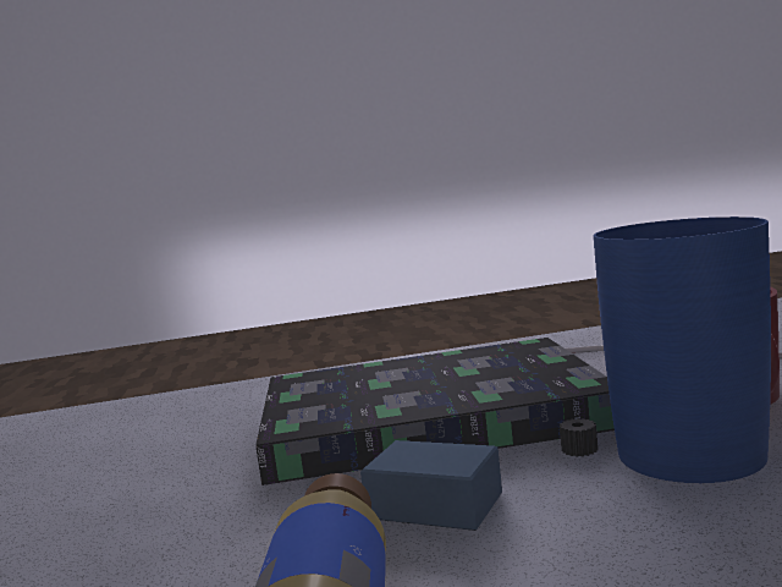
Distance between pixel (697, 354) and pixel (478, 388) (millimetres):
154
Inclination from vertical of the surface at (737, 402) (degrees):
3
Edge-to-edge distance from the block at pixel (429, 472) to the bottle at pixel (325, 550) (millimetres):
24
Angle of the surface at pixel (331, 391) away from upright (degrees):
90
